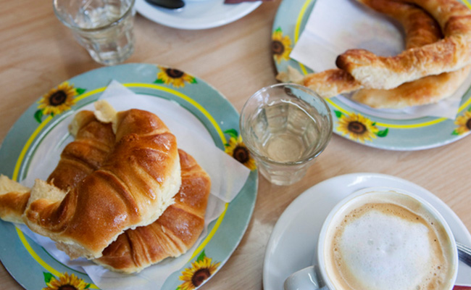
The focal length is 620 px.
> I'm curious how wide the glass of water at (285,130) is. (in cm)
7.3 cm
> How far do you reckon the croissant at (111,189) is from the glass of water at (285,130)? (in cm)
15.9 cm
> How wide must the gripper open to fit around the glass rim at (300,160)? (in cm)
6.9 cm
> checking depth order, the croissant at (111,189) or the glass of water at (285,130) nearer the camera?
the croissant
